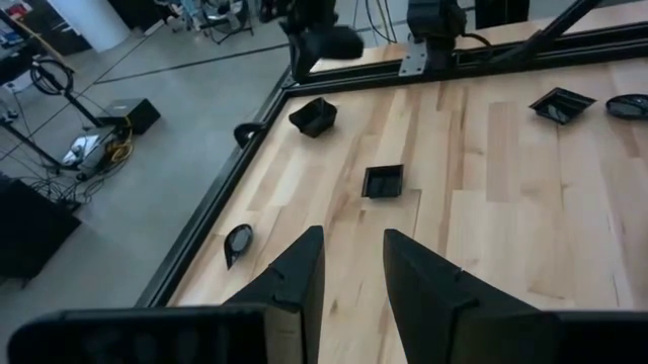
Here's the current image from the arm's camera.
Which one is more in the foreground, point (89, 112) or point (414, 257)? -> point (414, 257)
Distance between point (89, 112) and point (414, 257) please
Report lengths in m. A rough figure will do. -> roughly 3.93 m
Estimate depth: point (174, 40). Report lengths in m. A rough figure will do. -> roughly 4.48 m
